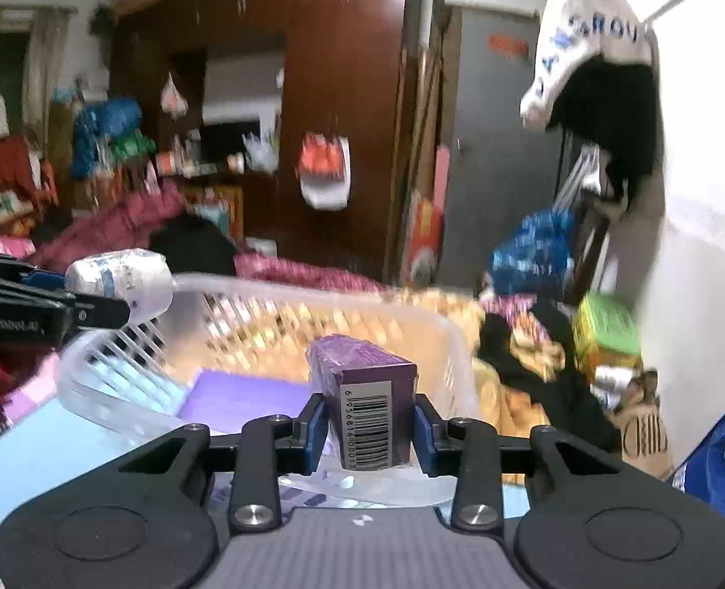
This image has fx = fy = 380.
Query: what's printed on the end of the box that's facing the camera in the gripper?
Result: It has a black-and-white barcode with digits beside it.
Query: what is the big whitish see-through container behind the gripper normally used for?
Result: holding or carrying small items
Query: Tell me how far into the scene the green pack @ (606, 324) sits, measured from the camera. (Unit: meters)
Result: approx. 0.92 m
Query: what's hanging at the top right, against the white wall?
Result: white and black clothing
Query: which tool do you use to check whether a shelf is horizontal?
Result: a spirit level
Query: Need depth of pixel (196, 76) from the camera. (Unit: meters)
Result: approx. 2.72 m
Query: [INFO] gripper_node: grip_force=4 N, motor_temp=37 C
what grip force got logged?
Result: 4 N
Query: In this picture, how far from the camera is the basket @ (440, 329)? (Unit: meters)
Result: approx. 0.31 m
